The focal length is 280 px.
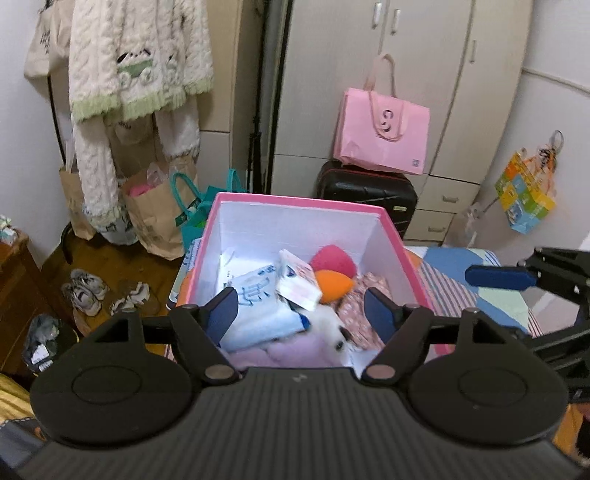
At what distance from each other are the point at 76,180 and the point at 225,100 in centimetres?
70.9

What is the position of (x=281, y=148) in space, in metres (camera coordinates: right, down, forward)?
(-0.060, -0.298, 1.010)

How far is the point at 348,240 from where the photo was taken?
14.08 inches

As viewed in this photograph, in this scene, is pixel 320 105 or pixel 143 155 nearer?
pixel 320 105

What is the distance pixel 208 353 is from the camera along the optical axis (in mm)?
70

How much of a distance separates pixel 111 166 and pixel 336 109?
769 mm

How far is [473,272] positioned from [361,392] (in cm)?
17.3

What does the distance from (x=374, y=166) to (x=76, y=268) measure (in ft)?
4.444

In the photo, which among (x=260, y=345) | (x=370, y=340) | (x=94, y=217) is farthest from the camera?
(x=94, y=217)

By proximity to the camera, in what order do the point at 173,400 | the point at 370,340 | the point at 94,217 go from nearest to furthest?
the point at 173,400, the point at 370,340, the point at 94,217

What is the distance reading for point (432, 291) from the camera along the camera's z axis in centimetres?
37.6

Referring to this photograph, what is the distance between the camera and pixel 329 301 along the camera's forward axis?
290 mm

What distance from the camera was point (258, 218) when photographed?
330mm

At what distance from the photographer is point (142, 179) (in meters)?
0.922

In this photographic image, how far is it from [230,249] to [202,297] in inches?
4.82

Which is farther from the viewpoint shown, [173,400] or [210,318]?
[210,318]

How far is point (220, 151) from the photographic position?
1.129 meters

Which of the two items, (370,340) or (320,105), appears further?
(320,105)

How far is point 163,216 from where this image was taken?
0.891 meters

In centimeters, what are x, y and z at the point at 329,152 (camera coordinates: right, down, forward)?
(11.9, -28.8, 102.4)

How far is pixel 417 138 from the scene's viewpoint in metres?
0.866

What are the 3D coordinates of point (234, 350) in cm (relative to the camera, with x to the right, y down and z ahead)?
(-5.4, 10.4, 21.2)

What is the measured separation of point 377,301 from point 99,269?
4.410 feet
